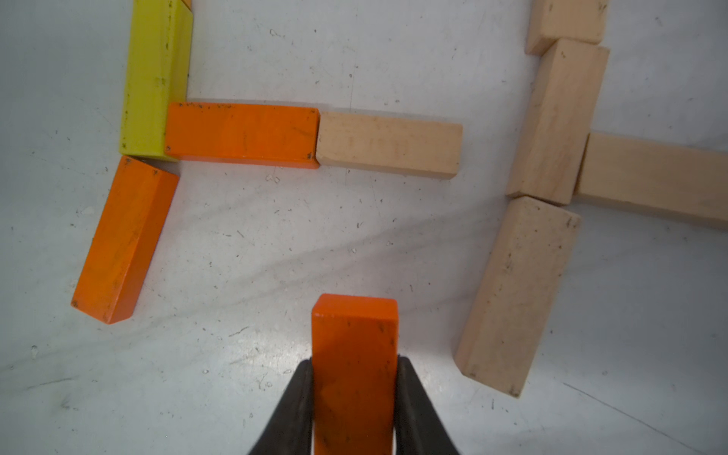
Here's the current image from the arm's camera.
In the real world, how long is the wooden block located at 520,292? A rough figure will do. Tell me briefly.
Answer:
I'd say 88 millimetres.
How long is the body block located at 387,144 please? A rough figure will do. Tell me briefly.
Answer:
76 millimetres end to end.
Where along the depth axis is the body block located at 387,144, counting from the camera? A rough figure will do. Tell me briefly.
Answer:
136 millimetres.
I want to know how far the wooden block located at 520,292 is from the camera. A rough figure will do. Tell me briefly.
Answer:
Estimated at 125 millimetres.
